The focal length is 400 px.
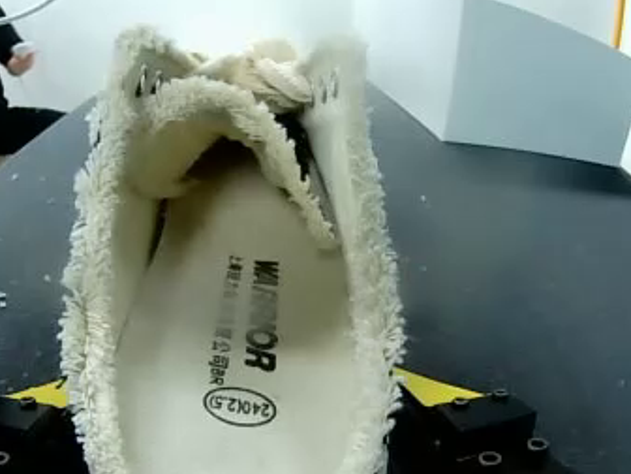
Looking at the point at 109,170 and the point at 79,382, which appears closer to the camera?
the point at 79,382

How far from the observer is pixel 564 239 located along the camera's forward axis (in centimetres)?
23.1

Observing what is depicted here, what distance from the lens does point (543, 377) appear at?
0.450 feet

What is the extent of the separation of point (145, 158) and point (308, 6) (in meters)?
1.536

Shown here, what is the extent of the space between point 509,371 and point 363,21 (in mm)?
548

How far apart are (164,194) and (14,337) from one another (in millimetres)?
85

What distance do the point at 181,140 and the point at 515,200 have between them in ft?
0.795

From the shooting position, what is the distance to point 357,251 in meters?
0.091

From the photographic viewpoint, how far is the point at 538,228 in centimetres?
23.7

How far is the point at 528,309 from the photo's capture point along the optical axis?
0.171 meters

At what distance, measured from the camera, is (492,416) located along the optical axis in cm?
7.1

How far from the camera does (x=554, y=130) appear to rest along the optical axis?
361mm

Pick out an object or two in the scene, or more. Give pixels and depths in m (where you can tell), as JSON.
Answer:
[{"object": "black table", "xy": [624, 298]}, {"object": "white insole", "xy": [248, 352], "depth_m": 0.106}, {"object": "laces", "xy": [280, 79]}]

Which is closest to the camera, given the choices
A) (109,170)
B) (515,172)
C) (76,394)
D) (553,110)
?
(76,394)

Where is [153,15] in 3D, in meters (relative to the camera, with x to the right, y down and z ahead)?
(-0.617, -0.896, 1.317)

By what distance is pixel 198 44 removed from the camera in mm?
1413

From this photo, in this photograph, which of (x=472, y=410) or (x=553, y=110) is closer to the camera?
(x=472, y=410)

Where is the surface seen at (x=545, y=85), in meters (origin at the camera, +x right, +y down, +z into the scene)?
(0.238, -0.147, 0.330)
